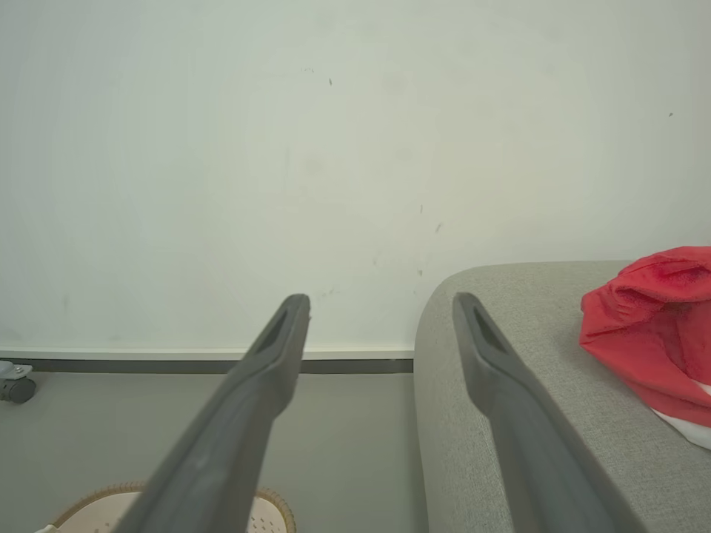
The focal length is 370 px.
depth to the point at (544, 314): 37.8 cm
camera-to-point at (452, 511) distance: 28.7 cm
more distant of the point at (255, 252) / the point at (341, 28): the point at (255, 252)
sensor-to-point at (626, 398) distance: 25.9 cm
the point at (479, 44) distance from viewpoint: 54.3 cm
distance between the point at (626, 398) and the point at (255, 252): 63.6 cm
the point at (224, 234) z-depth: 71.6 cm
